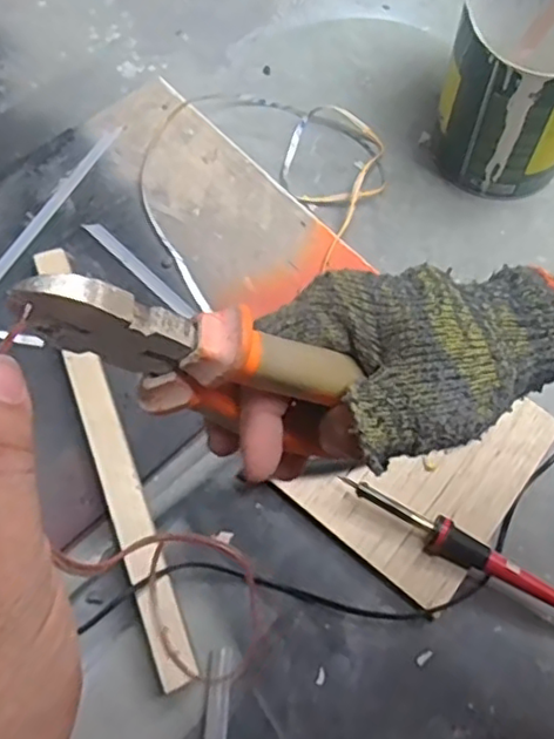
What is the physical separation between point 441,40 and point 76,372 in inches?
25.63

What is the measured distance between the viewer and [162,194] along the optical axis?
0.773 metres

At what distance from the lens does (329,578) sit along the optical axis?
0.644 metres

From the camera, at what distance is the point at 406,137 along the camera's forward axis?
0.833 meters

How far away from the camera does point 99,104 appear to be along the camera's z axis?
0.869 metres

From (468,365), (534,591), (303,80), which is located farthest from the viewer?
(303,80)

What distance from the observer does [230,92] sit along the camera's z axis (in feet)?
2.807

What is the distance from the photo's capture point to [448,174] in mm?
801

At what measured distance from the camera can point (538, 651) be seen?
24.09 inches

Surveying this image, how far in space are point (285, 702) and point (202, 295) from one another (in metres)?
0.371

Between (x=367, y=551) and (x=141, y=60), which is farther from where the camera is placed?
(x=141, y=60)

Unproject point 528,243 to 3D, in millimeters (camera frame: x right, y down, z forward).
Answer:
(291, -146, 768)

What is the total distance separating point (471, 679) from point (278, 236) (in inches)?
18.06

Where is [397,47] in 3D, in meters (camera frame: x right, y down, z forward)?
(0.163, -0.441, 0.895)

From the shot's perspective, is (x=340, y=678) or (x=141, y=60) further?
(x=141, y=60)

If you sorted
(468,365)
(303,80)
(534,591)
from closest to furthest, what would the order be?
(468,365), (534,591), (303,80)

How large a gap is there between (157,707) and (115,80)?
69.9 centimetres

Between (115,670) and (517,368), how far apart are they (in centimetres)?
47.6

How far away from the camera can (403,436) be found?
0.831ft

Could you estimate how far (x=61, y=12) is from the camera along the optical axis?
3.064ft

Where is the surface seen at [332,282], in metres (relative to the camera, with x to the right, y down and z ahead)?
(0.023, -0.035, 0.275)

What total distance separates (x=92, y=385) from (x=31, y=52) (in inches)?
19.85

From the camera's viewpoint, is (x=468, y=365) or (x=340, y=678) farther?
(x=340, y=678)
